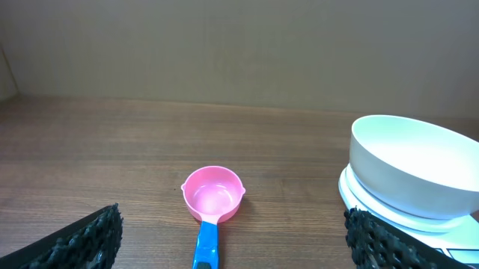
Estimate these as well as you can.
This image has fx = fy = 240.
In a straight line, how far is the pink plastic scoop from the fingertips, in cm? Digits only.
24.4
How big a vertical shift, in the gripper's frame, aims the gripper at the scale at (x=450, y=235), in cm? Digits only. Positive means up.
-15.3
From the camera, how far is the bowl at (x=415, y=160), in cm? Digits only.
36.5
